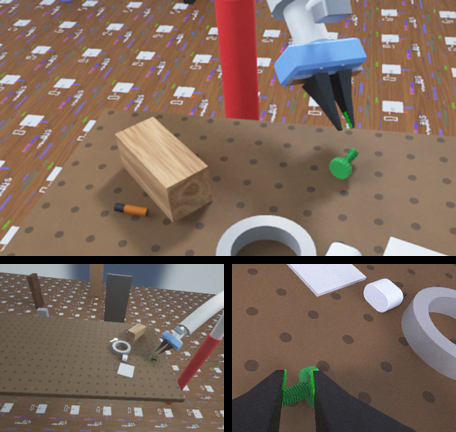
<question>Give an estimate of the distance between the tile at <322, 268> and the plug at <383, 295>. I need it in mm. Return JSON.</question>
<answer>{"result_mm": 78}</answer>
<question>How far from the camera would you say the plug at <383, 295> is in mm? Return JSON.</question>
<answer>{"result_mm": 265}</answer>
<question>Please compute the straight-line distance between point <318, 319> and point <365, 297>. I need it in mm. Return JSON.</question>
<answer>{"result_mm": 67}</answer>
